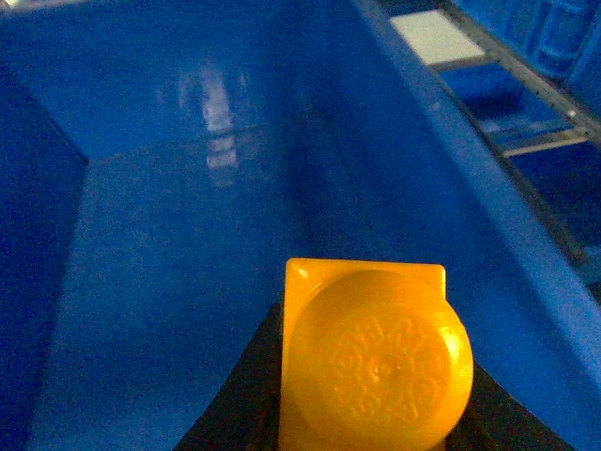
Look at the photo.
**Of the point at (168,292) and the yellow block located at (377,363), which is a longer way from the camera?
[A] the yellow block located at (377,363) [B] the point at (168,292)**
B

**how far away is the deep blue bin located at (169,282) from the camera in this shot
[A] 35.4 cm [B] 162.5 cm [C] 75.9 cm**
A

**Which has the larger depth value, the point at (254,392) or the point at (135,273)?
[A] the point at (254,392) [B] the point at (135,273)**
B

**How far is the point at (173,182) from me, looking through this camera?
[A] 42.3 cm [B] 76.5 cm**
A

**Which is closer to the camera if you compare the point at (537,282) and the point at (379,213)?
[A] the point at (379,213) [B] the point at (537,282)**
B

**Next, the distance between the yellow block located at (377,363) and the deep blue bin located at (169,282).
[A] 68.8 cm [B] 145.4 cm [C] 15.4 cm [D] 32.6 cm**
D

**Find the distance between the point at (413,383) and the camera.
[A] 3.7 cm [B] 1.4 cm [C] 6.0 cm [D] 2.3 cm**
C

